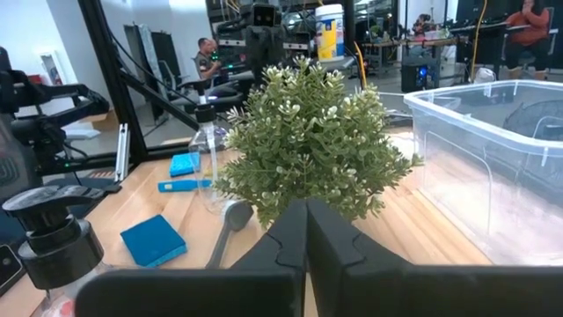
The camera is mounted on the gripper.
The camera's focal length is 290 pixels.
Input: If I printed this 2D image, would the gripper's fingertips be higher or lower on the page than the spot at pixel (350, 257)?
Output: In the 2D image, the gripper's fingertips appear higher than the spot at pixel (350, 257).
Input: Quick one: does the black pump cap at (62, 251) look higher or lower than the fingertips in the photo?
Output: In the photo, the black pump cap at (62, 251) appears lower than the fingertips.
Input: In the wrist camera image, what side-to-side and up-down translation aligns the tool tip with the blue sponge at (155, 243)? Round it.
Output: Left: 7 inches, down: 7 inches.
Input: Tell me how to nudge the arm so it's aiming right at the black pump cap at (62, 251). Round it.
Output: Left: 4 inches, down: 1 inch.
